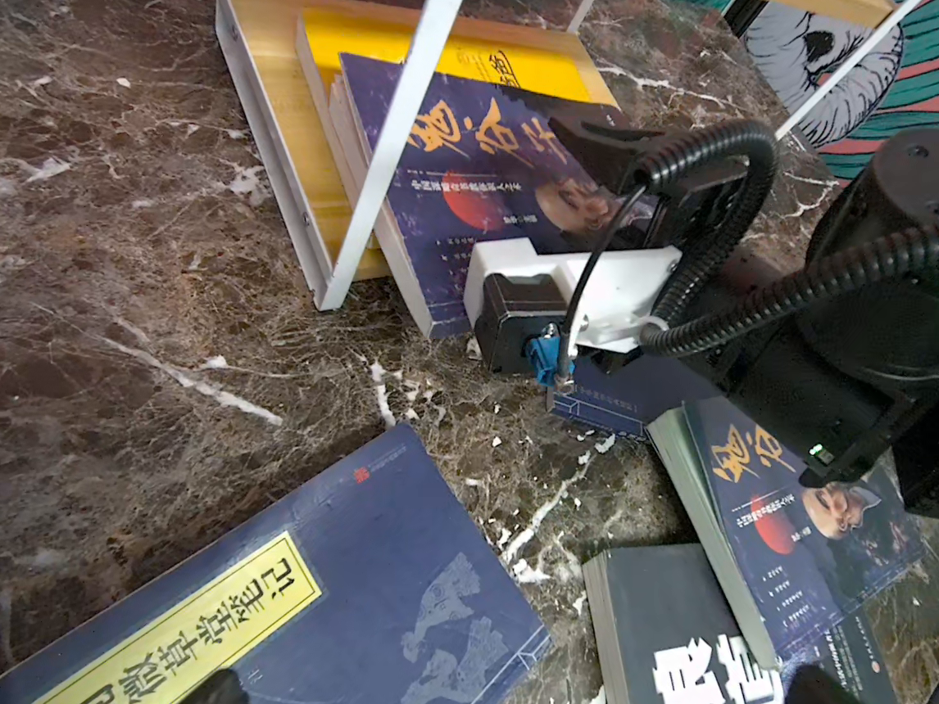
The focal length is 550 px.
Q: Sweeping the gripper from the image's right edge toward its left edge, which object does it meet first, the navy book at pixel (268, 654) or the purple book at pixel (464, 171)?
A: the purple book
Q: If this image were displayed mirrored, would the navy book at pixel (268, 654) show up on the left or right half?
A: right
